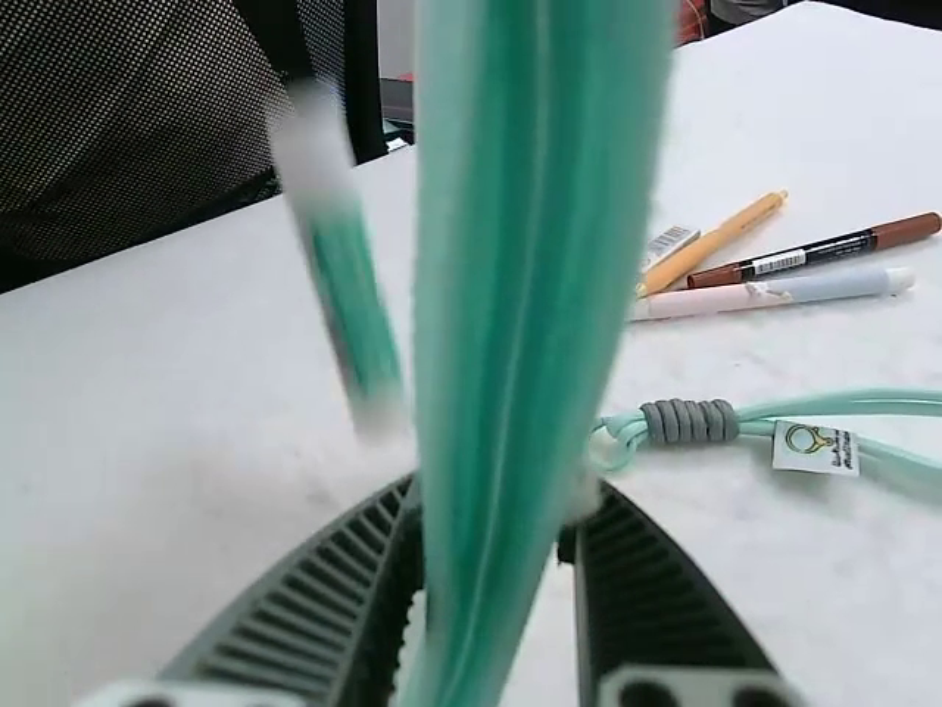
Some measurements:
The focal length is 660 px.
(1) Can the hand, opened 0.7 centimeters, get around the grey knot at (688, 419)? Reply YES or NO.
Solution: NO
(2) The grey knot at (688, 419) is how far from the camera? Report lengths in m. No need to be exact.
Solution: 0.27
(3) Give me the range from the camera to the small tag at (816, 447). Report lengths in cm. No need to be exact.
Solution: 26
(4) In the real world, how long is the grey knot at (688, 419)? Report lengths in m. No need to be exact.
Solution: 0.04
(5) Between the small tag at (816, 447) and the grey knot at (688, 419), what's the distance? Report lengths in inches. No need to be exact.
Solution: 2
